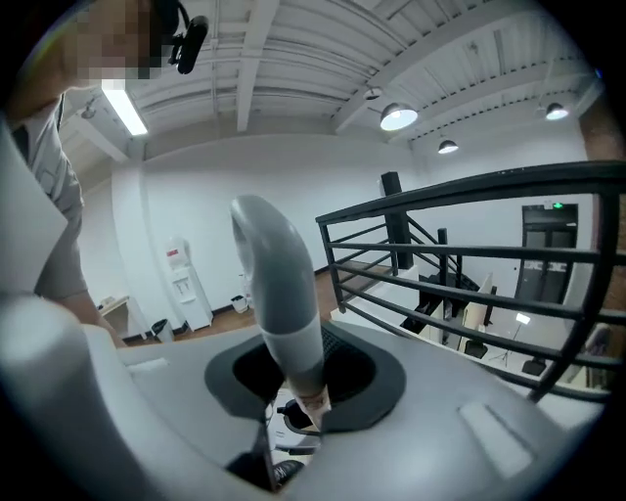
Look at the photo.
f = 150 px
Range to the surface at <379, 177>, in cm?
about 332.2 cm
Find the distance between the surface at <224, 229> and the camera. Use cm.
about 204.0 cm
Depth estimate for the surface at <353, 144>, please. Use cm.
about 293.4 cm
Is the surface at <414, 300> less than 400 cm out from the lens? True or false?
true
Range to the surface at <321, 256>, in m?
about 2.763 m
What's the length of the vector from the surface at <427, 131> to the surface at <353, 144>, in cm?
about 326.7 cm
